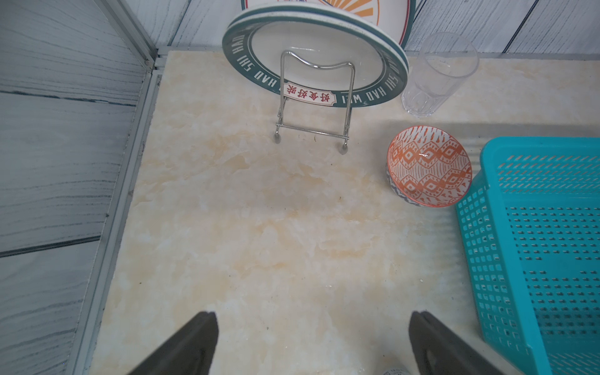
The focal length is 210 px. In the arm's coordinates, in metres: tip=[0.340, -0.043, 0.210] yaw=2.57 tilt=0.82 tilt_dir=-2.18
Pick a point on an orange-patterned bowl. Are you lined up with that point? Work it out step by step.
Orange-patterned bowl: pixel (428, 166)
Spot straight below the gripper: (300, 293)
Gap right in the image ≈ 0.198 m
Gap up in the image ≈ 0.171 m
Image right, in the arm's axes = (cos(yaw), sin(yaw)) = (cos(2.57), sin(2.57)) = (-0.841, 0.541)
Image up, in the arm's axes = (-sin(yaw), cos(yaw)) = (-0.541, -0.841)
Move = gap right × image right + gap up × image up = 0.198 × (-0.841, 0.541) + 0.171 × (-0.541, -0.841) = (-0.259, -0.037) m
New position = tip + move = (0.340, -0.043) + (-0.259, -0.037) = (0.081, -0.080) m
Length of the move = √((-0.259)² + (-0.037)²) = 0.262 m
Lined up (within 0.02 m)? 0.262 ≥ 0.02, so no
